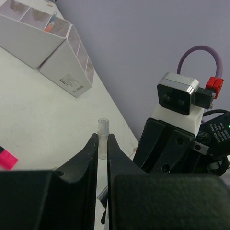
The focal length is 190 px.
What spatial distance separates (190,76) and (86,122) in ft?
1.337

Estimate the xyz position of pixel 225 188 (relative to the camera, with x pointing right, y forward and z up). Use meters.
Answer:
(0.020, 0.034, -0.013)

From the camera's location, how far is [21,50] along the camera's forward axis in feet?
1.525

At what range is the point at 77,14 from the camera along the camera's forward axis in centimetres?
80.6

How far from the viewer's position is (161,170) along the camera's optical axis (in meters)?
0.201

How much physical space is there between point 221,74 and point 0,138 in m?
0.384

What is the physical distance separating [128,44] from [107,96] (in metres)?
0.219

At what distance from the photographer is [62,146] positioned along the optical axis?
46.1cm

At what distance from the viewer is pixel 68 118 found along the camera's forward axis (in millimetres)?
523

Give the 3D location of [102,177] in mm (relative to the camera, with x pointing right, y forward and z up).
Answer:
(-34, 511, -172)

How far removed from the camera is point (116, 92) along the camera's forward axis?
80.8 cm

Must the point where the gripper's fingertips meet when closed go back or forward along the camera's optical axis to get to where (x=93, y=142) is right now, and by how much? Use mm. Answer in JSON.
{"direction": "back", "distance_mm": 21}

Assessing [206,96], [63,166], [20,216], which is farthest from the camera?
[206,96]

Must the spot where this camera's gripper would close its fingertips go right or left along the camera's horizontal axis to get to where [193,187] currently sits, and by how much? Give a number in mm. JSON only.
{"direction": "right", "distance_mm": 25}

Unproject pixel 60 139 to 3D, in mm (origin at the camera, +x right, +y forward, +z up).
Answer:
(-136, 467, -62)

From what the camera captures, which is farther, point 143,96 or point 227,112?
point 143,96

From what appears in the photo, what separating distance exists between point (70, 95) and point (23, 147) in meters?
0.240

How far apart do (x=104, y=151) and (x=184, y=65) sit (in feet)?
2.057

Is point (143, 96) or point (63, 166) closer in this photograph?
point (63, 166)

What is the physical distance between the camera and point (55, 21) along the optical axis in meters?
0.492

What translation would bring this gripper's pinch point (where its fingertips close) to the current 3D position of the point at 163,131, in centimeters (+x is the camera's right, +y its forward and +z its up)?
(6.7, 7.2, 0.7)

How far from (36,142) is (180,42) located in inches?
22.75

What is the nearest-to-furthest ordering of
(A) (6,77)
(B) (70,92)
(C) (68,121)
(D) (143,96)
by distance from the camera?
(A) (6,77) → (C) (68,121) → (B) (70,92) → (D) (143,96)

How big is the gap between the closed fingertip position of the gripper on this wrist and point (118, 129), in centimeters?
54.8

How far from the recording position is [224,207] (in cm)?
3.1

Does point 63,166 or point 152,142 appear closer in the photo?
point 63,166

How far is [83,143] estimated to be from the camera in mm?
120
